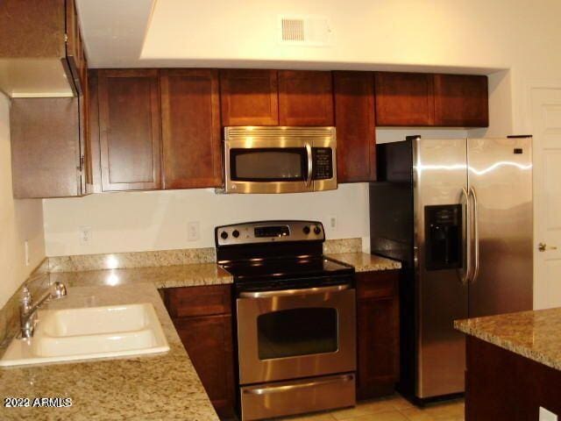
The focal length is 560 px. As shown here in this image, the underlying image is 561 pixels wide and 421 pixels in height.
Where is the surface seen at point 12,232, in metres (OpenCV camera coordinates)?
(-1.17, 0.10, 2.46)

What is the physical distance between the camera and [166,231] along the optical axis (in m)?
3.81

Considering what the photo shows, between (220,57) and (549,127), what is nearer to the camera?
(220,57)

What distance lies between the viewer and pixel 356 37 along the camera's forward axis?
359 centimetres

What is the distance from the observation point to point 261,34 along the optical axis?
3.45 meters

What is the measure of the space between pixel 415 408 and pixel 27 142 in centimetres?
272

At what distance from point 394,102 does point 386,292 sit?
1.29 meters

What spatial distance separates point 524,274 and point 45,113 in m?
3.02

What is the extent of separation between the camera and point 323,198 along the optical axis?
410 centimetres

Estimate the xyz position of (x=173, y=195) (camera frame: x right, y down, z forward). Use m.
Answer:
(-0.73, -0.10, 3.83)

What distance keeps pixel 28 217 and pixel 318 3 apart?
216cm

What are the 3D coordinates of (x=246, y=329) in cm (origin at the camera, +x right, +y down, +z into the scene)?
(-20, 70, 329)

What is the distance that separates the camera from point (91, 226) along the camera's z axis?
3.69 meters

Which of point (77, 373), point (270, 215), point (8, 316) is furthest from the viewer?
point (270, 215)

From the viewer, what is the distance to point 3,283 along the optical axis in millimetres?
2170

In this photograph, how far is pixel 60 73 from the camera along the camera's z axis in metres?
2.01

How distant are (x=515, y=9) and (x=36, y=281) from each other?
3523 mm

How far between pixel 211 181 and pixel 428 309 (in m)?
1.57

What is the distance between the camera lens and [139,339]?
215cm

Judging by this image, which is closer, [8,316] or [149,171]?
[8,316]

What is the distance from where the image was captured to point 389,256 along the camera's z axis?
382 centimetres

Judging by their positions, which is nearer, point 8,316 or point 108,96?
point 8,316

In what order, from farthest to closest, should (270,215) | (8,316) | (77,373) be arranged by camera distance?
(270,215), (8,316), (77,373)
